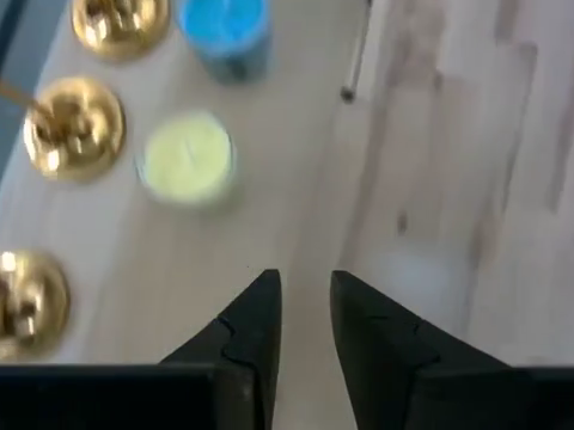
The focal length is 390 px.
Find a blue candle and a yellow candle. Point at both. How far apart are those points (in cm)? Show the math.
Blue candle: at (226, 29), depth ≈ 20.9 cm
Yellow candle: at (188, 155), depth ≈ 20.1 cm
Gap across the image ≈ 7.3 cm
Depth gap = 20.9 − 20.1 = 0.8 cm
Distance = √(gap across the image² + depth gap²) = √(7.3² + 0.8²) = 7.3 cm
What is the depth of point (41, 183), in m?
0.25
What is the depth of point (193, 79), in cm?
24.6
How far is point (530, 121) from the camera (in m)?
0.36
